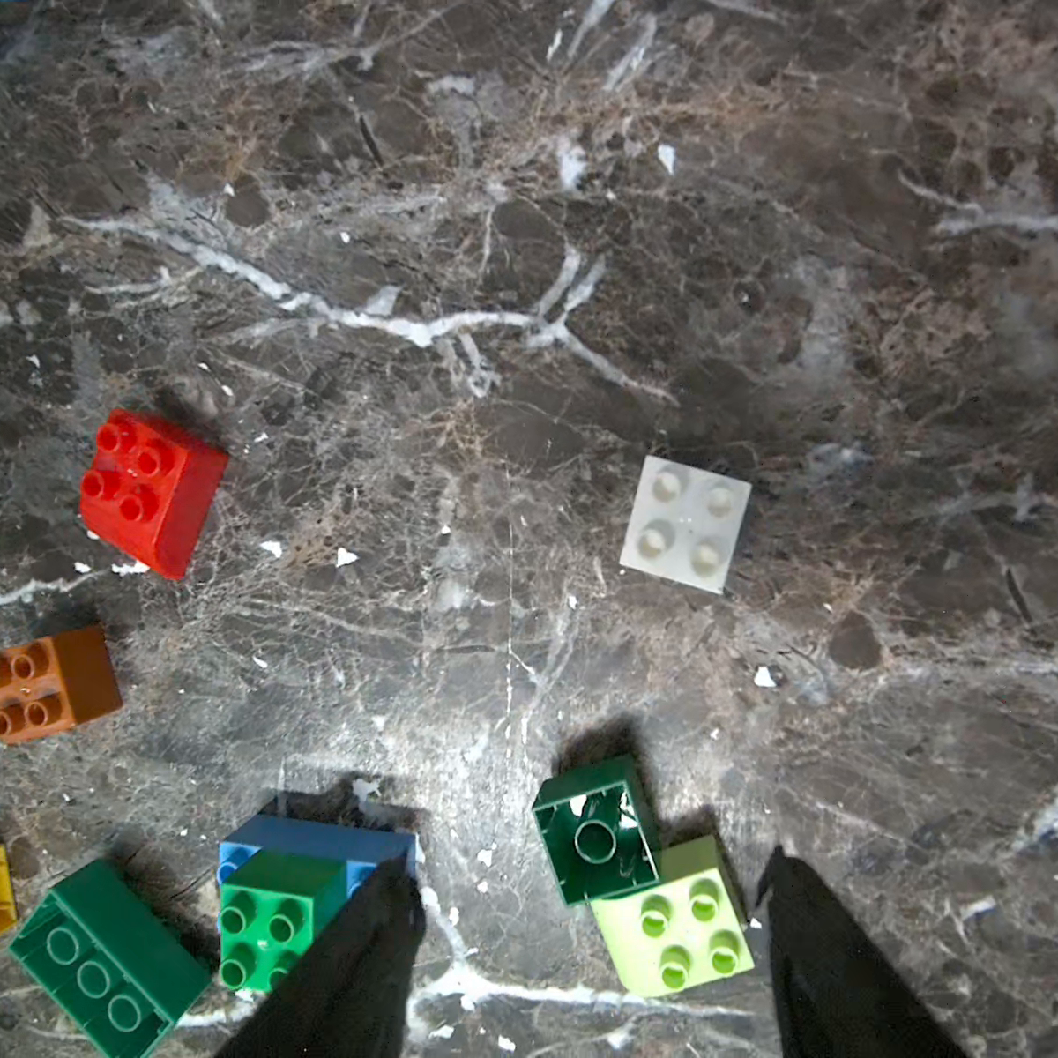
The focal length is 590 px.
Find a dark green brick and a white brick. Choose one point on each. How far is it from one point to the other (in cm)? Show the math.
Dark green brick: at (593, 830), depth ≈ 19.0 cm
White brick: at (686, 522), depth ≈ 17.4 cm
Gap in the image plane ≈ 9.5 cm
Depth gap = 19.0 - 17.4 = 1.6 cm
Straight-line distance = √(gap in the image plane² + depth gap²) = √(9.5² + 1.6²) = 9.6 cm
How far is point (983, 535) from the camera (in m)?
0.18
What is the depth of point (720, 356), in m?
0.19
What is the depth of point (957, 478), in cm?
18.2
